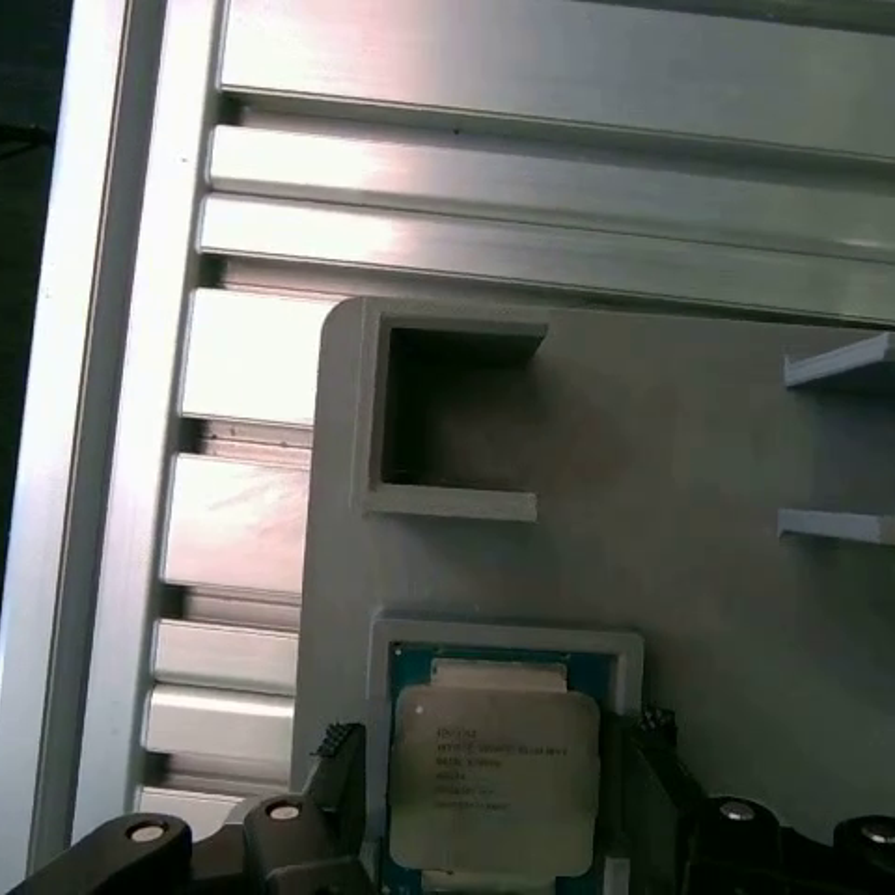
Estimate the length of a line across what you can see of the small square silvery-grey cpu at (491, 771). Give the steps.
True size ≈ 4.4 cm
Endpoints: (390, 764), (598, 780)
Apparent size = √((598 − 390)² + (780 − 764)²) = 209 px
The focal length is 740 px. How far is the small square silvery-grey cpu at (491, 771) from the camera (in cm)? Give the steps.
Distance = focal length × true size ÷ apparent size = 740 × 4.4 ÷ 209 = 15.6 cm
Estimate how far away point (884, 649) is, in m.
0.169
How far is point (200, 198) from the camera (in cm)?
18.0
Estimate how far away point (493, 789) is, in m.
0.152
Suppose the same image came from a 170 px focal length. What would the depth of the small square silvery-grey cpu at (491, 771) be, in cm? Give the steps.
Distance = focal length × true size ÷ apparent size = 170 × 4.4 ÷ 209 = 3.6 cm
